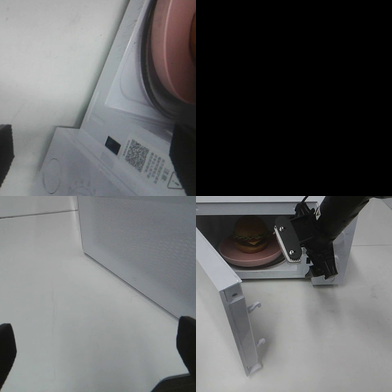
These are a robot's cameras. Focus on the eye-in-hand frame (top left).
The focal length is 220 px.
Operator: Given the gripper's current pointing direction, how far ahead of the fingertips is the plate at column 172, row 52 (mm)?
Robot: 193 mm
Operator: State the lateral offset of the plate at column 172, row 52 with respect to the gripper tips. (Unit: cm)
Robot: 11.3 cm to the right
